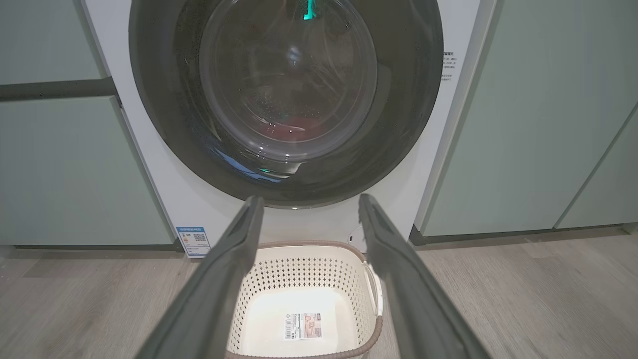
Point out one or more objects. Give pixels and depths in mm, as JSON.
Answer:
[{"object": "basket", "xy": [304, 254], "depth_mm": 574}]

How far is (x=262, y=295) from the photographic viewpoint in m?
0.59

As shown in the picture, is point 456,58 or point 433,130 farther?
point 433,130

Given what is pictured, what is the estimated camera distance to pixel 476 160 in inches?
20.91

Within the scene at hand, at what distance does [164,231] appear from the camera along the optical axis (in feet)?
2.02

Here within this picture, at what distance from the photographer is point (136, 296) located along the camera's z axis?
629 millimetres

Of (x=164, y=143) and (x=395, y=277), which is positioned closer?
(x=395, y=277)

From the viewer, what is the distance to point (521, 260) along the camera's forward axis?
70.1 centimetres

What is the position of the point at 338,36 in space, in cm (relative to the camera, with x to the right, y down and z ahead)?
(3.5, -22.1, 39.7)

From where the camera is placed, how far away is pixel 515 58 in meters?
0.41

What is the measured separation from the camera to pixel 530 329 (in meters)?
0.53

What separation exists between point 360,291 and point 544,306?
48.2cm

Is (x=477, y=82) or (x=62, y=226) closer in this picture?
(x=477, y=82)

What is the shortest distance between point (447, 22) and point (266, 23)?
28.4 centimetres

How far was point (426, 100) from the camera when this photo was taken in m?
0.41

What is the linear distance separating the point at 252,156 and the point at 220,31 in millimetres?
225

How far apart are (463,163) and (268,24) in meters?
0.48

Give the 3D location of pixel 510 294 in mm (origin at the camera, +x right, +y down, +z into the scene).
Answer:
(499, 315, 609)
